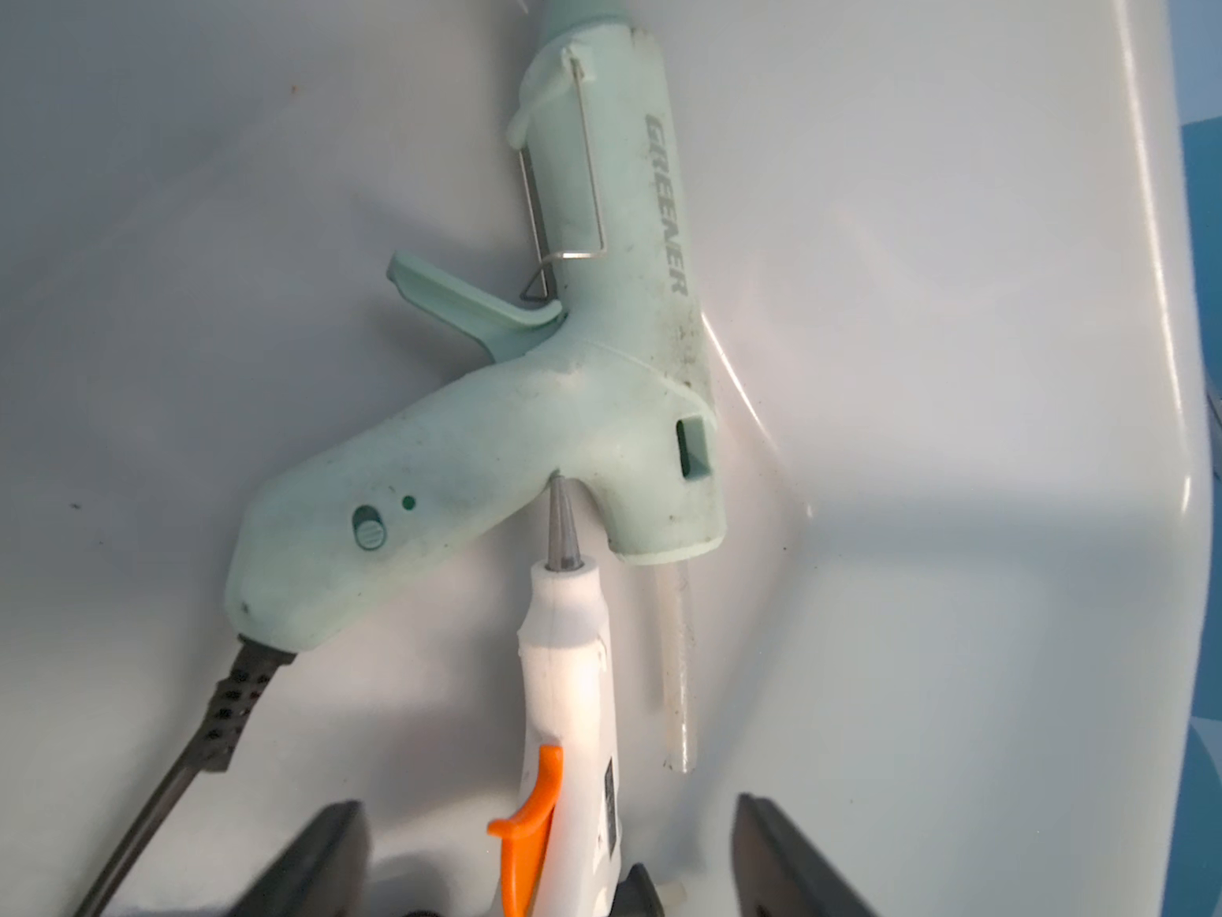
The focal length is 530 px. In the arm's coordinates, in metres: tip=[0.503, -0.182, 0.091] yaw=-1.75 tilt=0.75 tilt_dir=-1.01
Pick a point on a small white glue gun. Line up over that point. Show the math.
Small white glue gun: at (571, 735)
Going straight down, the gripper lands at: (421, 697)
Offset right in the image ≈ 0.023 m
Offset up in the image ≈ -0.003 m
Image right, in the arm's axes = (cos(yaw), sin(yaw)) = (cos(-1.75), sin(-1.75)) = (-0.178, -0.984)
Image up, in the arm's axes = (-sin(yaw), cos(yaw)) = (0.984, -0.178)
Move = offset right · image right + offset up · image up = 0.023 · (-0.178, -0.984) + (-0.003) · (0.984, -0.178) = (-0.007, -0.022) m
Goal = tip + move = (0.503, -0.182) + (-0.007, -0.022) = (0.496, -0.204) m
Length of the move = √((-0.007)² + (-0.022)²) = 0.023 m
Lined up already (within 0.02 m)? 0.023 ≥ 0.02, so no
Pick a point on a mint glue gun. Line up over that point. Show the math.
Mint glue gun: at (547, 423)
Going straight down, the gripper lands at: (421, 697)
Offset right in the image ≈ 0.019 m
Offset up in the image ≈ 0.069 m
Image right, in the arm's axes = (cos(yaw), sin(yaw)) = (cos(-1.75), sin(-1.75)) = (-0.178, -0.984)
Image up, in the arm's axes = (-sin(yaw), cos(yaw)) = (0.984, -0.178)
Move = offset right · image right + offset up · image up = 0.019 · (-0.178, -0.984) + 0.069 · (0.984, -0.178) = (0.065, -0.031) m
Goal = tip + move = (0.503, -0.182) + (0.065, -0.031) = (0.568, -0.213) m
Length of the move = √(0.065² + (-0.031)²) = 0.072 m
Lined up already (within 0.02 m)? 0.072 ≥ 0.02, so no
